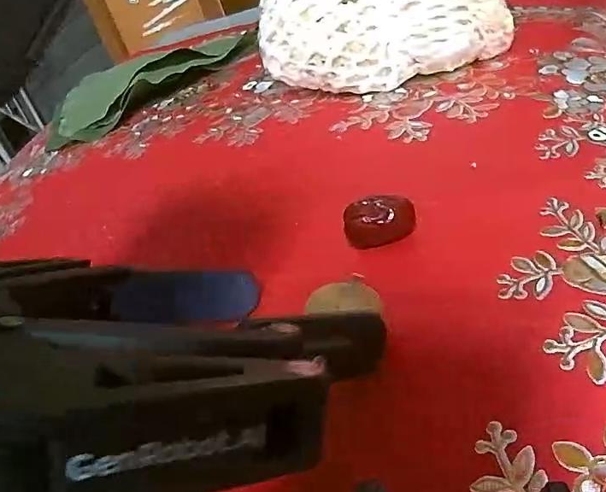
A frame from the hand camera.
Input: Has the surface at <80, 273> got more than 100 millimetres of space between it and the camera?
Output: Yes
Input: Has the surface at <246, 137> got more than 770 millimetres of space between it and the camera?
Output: No
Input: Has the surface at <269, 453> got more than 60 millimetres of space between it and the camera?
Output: Yes
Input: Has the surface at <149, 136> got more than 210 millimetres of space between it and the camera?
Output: Yes
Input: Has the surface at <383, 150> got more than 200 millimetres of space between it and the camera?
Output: Yes
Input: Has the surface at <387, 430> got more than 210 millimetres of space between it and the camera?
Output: No
